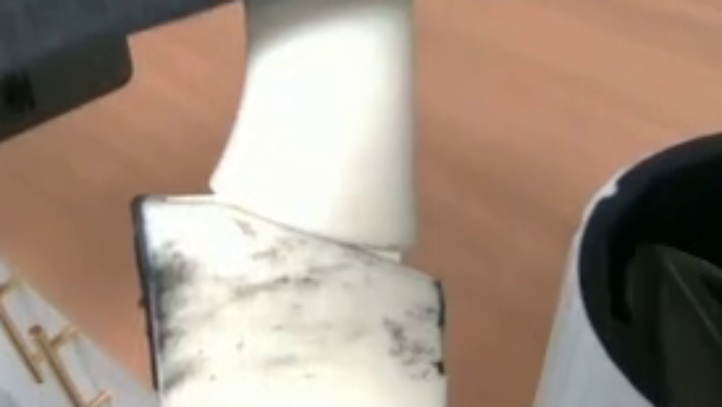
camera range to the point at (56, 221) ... 61.8 centimetres.
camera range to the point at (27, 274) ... 58.3 centimetres.
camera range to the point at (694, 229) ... 32.7 centimetres.
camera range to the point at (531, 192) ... 61.0 centimetres.
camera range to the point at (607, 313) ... 28.3 centimetres.
